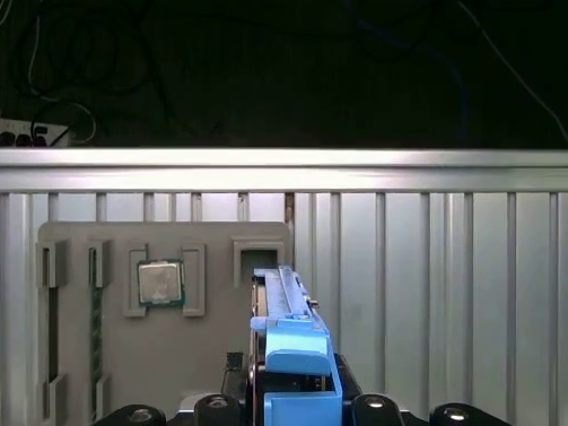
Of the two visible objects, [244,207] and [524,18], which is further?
[524,18]

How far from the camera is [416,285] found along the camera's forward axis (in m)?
0.40

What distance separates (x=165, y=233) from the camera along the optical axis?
36.4 cm

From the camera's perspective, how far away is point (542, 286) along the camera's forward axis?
41.1 centimetres

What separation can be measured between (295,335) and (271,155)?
267 mm

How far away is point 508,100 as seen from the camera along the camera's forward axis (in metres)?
1.26

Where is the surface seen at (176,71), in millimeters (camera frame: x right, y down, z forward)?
(-288, -378, 1172)

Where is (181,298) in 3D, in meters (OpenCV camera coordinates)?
(-0.083, 0.069, 0.359)

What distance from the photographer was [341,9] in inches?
47.38

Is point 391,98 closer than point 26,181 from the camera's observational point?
No

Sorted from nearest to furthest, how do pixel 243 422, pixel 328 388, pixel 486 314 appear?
1. pixel 243 422
2. pixel 328 388
3. pixel 486 314

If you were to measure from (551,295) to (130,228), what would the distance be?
14.79 inches

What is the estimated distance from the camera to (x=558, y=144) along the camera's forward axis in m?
1.29

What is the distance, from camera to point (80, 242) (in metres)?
0.35

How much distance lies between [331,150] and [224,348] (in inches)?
7.45

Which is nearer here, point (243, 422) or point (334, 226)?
point (243, 422)

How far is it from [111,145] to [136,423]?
1175 mm

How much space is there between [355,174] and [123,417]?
316 millimetres

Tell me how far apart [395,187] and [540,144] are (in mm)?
1102

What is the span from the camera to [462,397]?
0.41 m

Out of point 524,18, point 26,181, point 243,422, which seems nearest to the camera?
point 243,422

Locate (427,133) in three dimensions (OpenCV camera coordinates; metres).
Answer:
(0.397, -0.220, 1.248)

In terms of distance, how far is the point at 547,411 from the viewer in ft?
1.36
